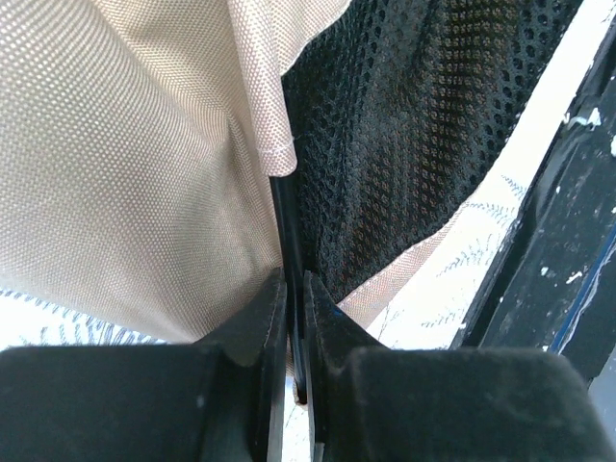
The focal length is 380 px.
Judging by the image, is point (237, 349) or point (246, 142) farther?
point (246, 142)

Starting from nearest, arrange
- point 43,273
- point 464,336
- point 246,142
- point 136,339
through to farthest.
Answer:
point 43,273
point 246,142
point 136,339
point 464,336

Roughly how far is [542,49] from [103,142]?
0.17 meters

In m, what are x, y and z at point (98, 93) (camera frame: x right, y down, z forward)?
(-0.060, -0.042, 0.111)

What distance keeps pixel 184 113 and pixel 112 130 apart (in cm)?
2.5

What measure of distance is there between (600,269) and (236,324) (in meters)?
0.27

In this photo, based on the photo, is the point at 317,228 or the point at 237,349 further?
the point at 317,228

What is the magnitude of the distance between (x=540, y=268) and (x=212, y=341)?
0.773 feet

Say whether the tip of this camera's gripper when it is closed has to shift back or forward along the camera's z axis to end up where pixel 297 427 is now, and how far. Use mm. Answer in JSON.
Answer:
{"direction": "forward", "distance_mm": 59}

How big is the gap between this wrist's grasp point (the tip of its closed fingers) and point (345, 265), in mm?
20

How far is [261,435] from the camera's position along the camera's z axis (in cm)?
6.9

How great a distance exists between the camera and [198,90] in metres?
0.13

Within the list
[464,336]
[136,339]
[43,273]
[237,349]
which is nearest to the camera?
[237,349]

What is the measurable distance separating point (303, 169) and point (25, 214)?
0.298 ft

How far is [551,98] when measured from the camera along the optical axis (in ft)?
0.68

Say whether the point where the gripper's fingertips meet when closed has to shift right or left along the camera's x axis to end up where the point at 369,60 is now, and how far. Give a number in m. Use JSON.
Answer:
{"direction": "right", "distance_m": 0.028}

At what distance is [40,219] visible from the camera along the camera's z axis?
111mm

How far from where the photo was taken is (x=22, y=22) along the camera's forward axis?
10.0 cm

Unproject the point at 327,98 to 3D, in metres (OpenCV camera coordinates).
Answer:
(0.010, -0.051, 0.142)

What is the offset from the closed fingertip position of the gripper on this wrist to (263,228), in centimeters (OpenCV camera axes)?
(-1.4, -2.0, 0.6)

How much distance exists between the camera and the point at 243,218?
15.3cm

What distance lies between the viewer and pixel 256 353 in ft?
0.23

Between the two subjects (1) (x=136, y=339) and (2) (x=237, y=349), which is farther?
(1) (x=136, y=339)

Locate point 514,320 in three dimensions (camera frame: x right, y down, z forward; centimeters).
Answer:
(14.0, 5.6, 24.5)

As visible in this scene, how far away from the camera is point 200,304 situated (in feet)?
0.48

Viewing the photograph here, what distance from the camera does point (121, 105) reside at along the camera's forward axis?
114 millimetres
